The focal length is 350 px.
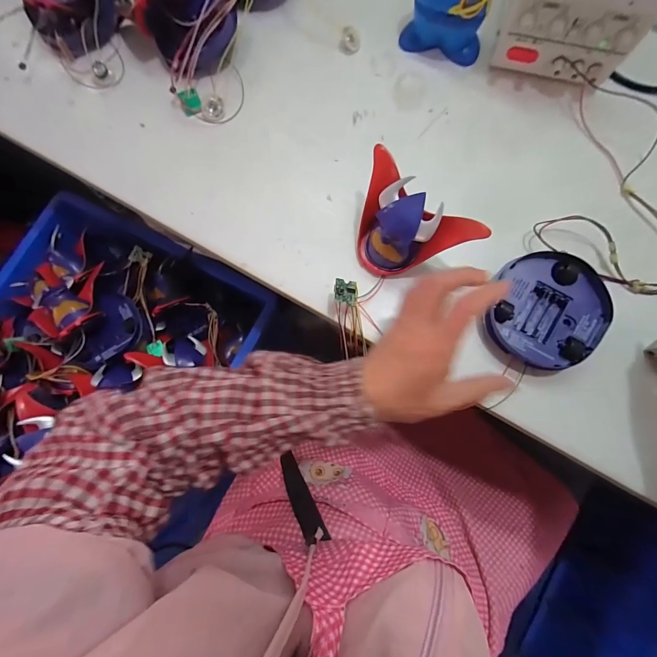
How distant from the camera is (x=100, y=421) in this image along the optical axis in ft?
0.805

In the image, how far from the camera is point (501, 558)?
452mm

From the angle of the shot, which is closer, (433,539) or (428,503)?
(433,539)

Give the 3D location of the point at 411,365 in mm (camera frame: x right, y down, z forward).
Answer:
(60, 26, 250)

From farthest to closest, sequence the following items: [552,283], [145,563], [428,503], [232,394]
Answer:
[428,503]
[552,283]
[232,394]
[145,563]

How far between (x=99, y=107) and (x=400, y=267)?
1.369ft

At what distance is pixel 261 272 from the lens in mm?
369

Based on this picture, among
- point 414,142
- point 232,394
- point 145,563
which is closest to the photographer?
point 145,563

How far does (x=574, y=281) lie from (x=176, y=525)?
2.268 feet

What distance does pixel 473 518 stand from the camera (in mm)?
472

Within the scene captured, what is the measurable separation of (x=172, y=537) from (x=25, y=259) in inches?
20.15

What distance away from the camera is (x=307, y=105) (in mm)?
416

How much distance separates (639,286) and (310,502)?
40.4 cm

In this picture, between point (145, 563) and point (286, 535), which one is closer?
point (145, 563)

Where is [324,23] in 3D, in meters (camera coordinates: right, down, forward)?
(-0.005, -0.380, 0.431)

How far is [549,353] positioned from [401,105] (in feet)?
1.053

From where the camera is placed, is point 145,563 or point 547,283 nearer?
point 145,563

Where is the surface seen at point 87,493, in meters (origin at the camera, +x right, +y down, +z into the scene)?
(-0.144, 0.099, 0.207)

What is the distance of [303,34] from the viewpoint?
42.8 centimetres

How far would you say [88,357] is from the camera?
475 mm

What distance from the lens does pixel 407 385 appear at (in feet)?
0.821

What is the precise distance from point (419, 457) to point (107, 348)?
1.598 ft

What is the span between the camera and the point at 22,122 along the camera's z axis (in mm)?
415
